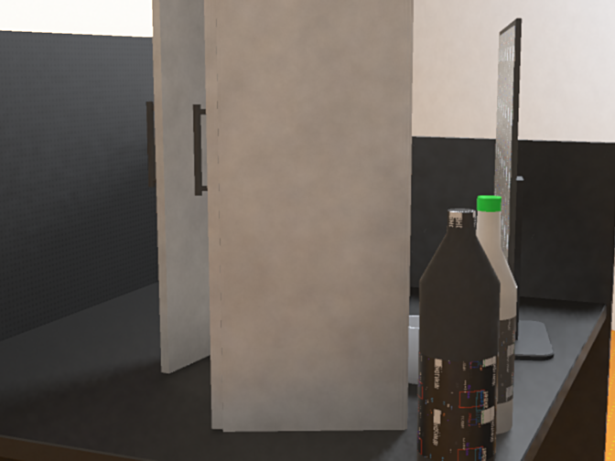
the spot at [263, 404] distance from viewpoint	1.29 metres.
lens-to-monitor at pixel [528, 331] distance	1.73 metres.
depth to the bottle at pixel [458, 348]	1.06 metres.
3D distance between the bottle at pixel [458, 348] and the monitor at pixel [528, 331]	0.70 metres.
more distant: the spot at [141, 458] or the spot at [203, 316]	The spot at [203, 316].
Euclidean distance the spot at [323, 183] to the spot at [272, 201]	0.07 metres.
